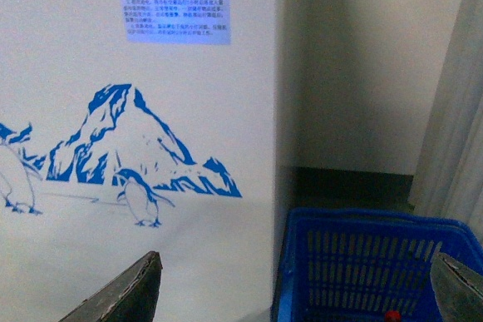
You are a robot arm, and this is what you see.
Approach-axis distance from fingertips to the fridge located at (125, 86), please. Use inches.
9.6 in

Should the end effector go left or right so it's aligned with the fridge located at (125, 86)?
Left

